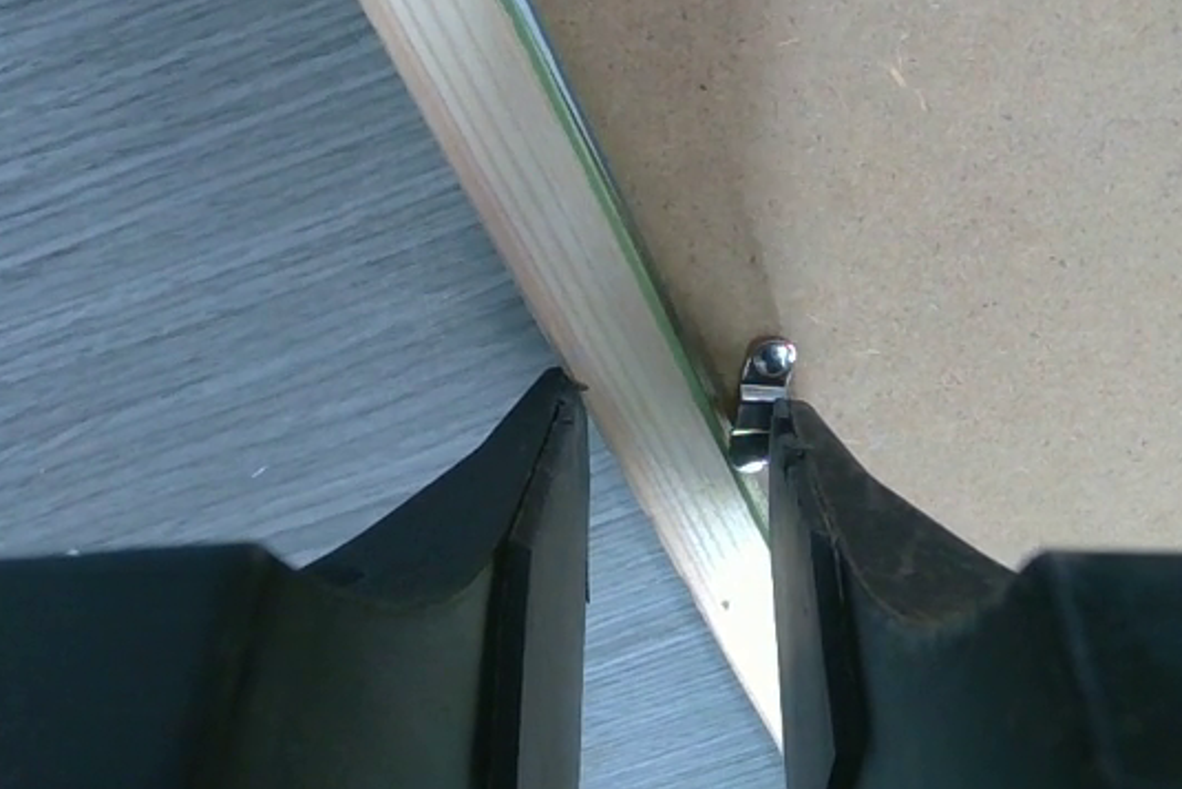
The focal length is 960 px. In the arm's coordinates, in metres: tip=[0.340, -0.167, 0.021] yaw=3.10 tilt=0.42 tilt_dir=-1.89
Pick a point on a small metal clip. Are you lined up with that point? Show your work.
Small metal clip: pixel (769, 352)
Where the gripper would land: (688, 415)
Gap right in the picture ≈ 0.013 m
Gap up in the picture ≈ 0.009 m
Picture right, in the arm's axes = (cos(yaw), sin(yaw)) = (cos(3.10), sin(3.10)) = (-0.999, 0.042)
Picture up, in the arm's axes = (-sin(yaw), cos(yaw)) = (-0.042, -0.999)
Move = gap right · picture right + gap up · picture up = 0.013 · (-0.999, 0.042) + 0.009 · (-0.042, -0.999) = (-0.013, -0.008) m
Target = tip + move = (0.340, -0.167) + (-0.013, -0.008) = (0.327, -0.175) m
Length of the move = √((-0.013)² + (-0.008)²) = 0.015 m
Lined up (within 0.02 m)? 0.015 < 0.02, so yes
